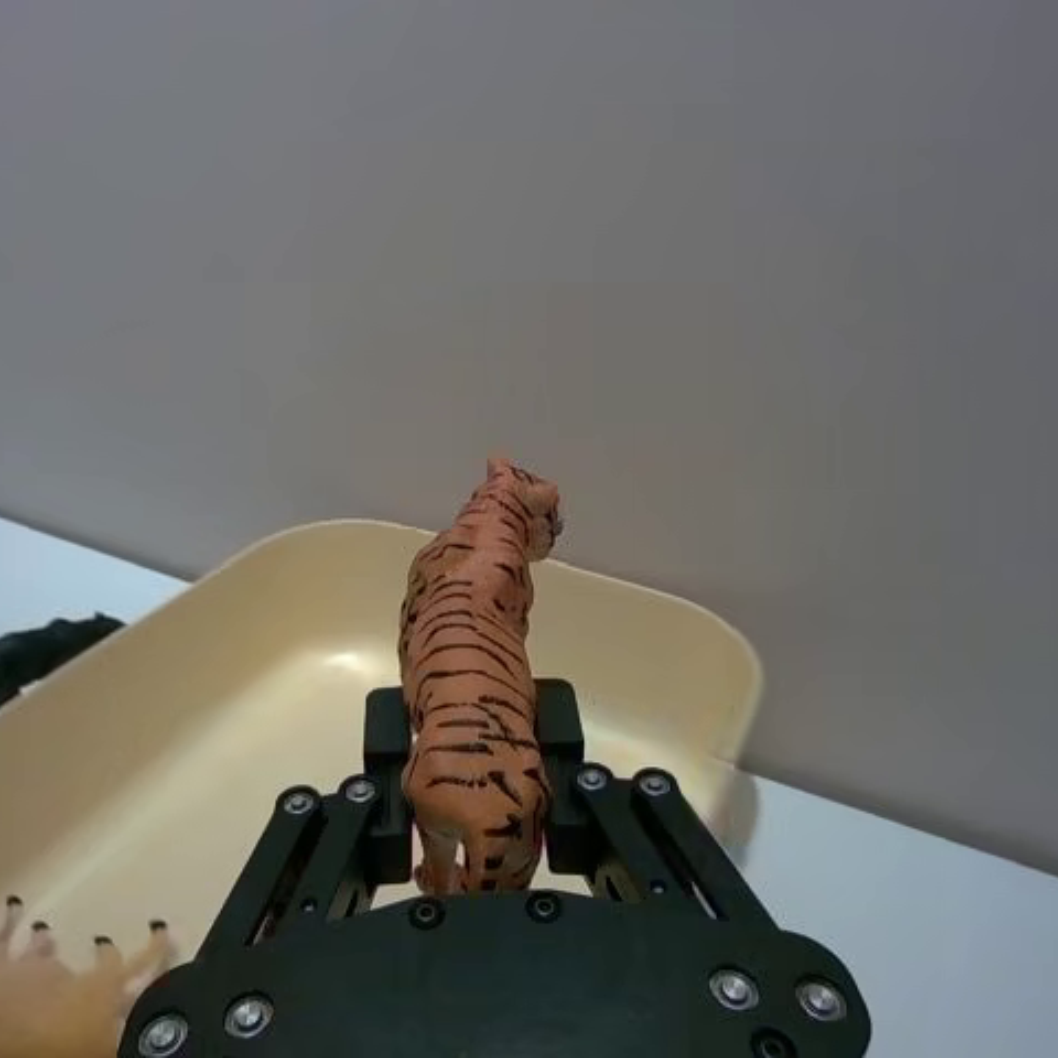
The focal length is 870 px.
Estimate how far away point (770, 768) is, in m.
0.395
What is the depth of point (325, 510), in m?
0.470
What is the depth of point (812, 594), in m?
0.346
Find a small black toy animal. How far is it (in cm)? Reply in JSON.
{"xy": [25, 657], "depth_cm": 42.4}
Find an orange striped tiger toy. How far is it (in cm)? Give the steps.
Position in the image: (474, 653)
Endpoints: (399, 674), (531, 680)
Apparent size = √((531 − 399)² + (680 − 674)²) = 132 px
Actual size ≈ 2.5 cm
Distance = focal length × actual size ÷ apparent size = 870 × 2.5 ÷ 132 = 16.5 cm
